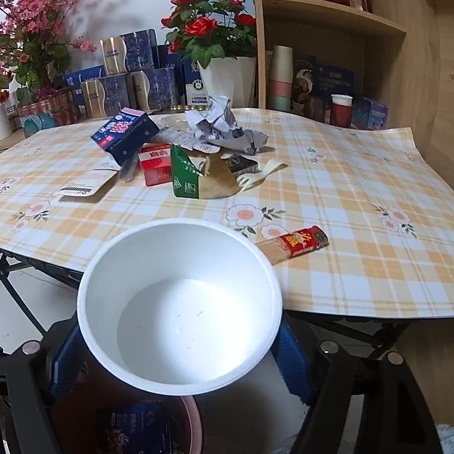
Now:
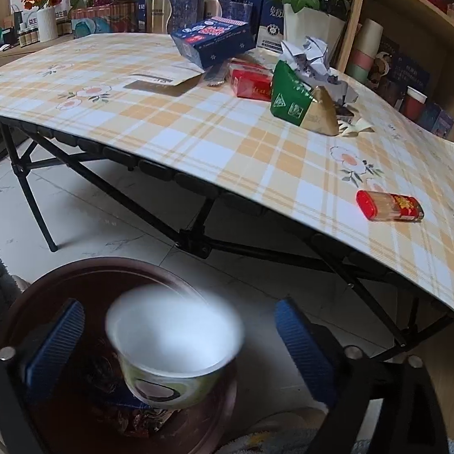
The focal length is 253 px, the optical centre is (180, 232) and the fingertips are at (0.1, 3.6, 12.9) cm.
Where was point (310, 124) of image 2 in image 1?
[207, 194]
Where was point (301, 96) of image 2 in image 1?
[190, 174]
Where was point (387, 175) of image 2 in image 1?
[290, 212]
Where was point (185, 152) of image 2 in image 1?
[99, 258]
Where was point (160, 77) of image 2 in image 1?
[82, 187]
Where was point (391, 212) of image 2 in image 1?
[283, 253]
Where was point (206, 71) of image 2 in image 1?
[121, 168]
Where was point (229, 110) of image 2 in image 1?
[137, 204]
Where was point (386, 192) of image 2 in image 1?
[282, 234]
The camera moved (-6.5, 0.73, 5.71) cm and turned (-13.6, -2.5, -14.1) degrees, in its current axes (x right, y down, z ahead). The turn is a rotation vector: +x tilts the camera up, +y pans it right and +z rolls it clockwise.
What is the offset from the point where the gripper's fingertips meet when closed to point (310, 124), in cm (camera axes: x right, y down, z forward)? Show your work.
In image 1: (207, 194)
Lens distortion: too large to triangulate
Estimated depth ≈ 20.1 cm
Right of the camera ≈ 12.3 cm
Down from the camera ≈ -10.2 cm
From the fingertips = (right, down, depth) - fingertips = (12.3, -10.2, 20.1) - (0.1, 3.6, 12.9) = (12.2, -13.8, 7.2) cm
Would the fingertips close on that exact spot? no
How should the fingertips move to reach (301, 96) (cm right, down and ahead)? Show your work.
In image 1: (190, 174)
Lens distortion: too large to triangulate
Estimated depth ≈ 18.4 cm
Right of the camera ≈ 10.9 cm
Down from the camera ≈ -12.3 cm
From the fingertips = (right, down, depth) - fingertips = (10.9, -12.3, 18.4) - (0.1, 3.6, 12.9) = (10.8, -15.9, 5.5) cm
Would the fingertips close on that exact spot? no
